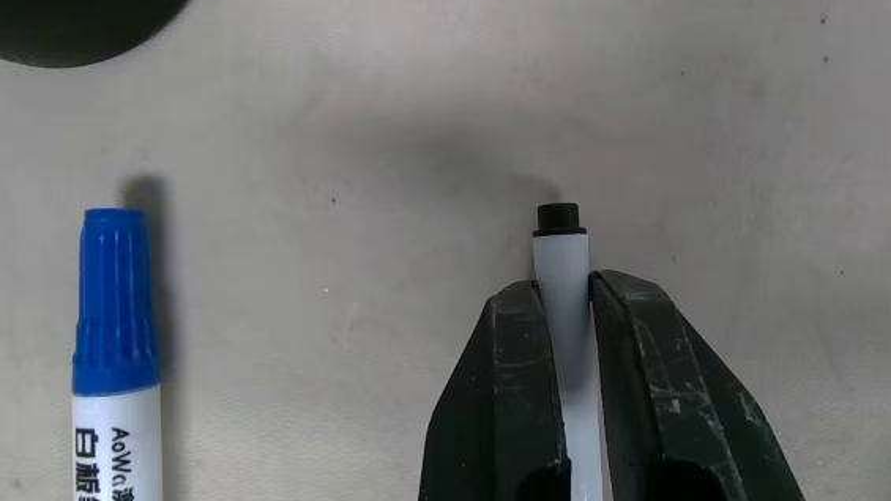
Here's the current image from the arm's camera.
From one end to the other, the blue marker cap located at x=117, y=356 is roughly 0.033 m.
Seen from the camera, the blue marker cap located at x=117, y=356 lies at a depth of 0.109 m.
